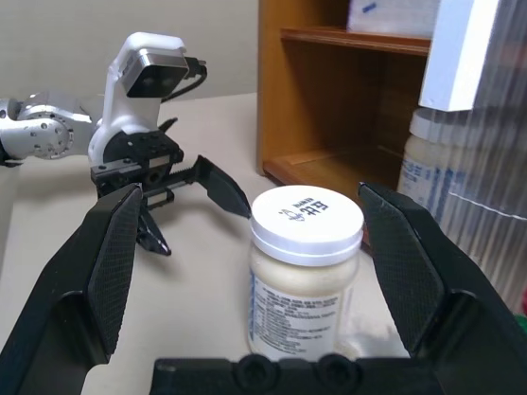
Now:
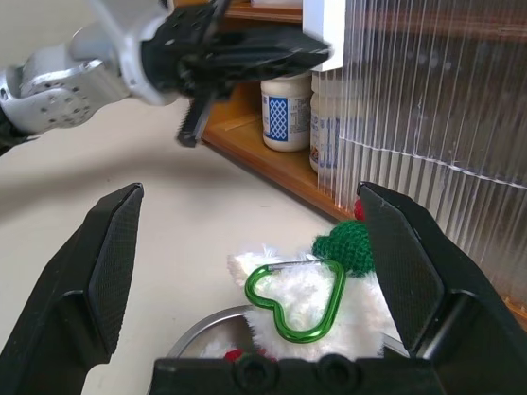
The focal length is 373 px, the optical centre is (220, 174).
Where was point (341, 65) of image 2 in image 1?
[470, 107]
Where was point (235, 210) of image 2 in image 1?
hidden
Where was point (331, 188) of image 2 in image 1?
hidden
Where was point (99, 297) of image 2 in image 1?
on the gripper
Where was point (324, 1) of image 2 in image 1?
[468, 28]
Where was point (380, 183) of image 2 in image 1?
[502, 257]
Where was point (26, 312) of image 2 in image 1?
on the gripper
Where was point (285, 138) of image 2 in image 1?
hidden
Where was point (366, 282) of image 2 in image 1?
out of view
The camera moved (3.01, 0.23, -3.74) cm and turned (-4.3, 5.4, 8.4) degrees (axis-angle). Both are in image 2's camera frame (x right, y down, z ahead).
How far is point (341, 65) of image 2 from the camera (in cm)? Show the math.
In image 1: (470, 107)
Lens distortion: small
Corrected for the turn = (470, 107) rotated by (4.3, -5.4, -8.4) degrees = (413, 50)
Disparity in x = 413 - 341 = 72 px
Pixels from centre = 413 - 220 = 193 px
Depth = (focal length · move right - pixels from centre · move ahead) / disparity = (373 · 3.01 - 193 · (-3.74)) / 72 = (1122.73 - (-721.82)) / 72 = 1844.55 / 72 = 25.6 cm
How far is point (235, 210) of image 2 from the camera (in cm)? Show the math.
In image 1: hidden, so can't triangulate
Depth by eye ≈ 36.2 cm
